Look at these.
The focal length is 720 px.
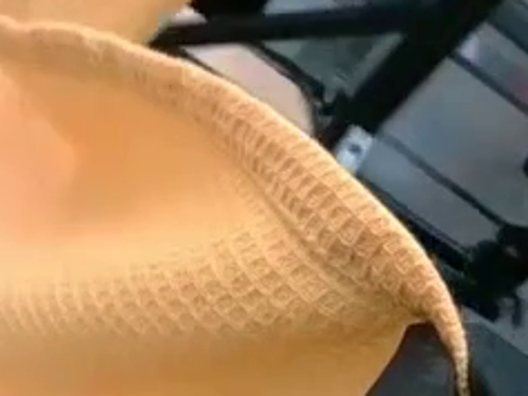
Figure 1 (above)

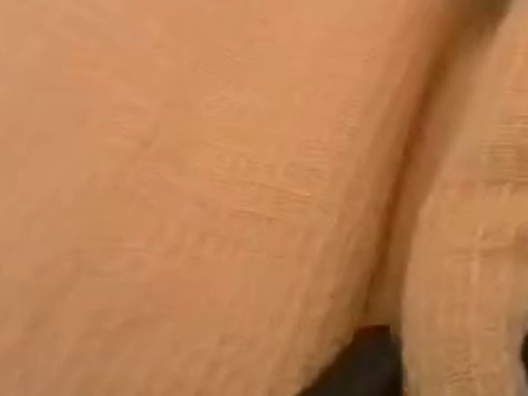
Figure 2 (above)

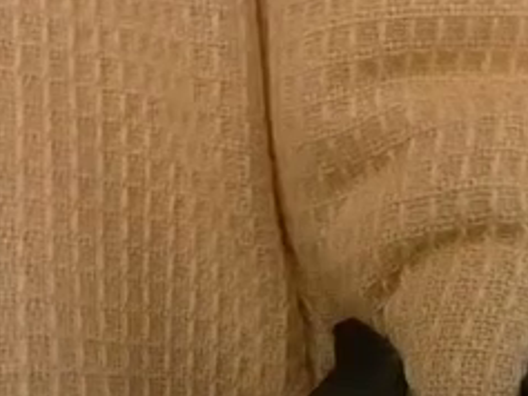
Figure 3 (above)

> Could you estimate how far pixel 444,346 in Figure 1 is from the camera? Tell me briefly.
Around 9.3 centimeters.
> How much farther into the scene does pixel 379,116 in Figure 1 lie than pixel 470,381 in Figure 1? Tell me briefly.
That's about 58.1 centimeters.
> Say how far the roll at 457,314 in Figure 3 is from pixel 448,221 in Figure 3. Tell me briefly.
Around 1.2 centimeters, point to point.
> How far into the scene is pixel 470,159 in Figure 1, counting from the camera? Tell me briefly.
Roughly 303.0 centimeters from the viewpoint.
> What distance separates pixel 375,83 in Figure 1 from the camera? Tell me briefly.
Depth: 64.6 centimeters.
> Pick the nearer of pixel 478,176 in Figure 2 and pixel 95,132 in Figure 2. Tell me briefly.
Pixel 478,176 in Figure 2, it seems.
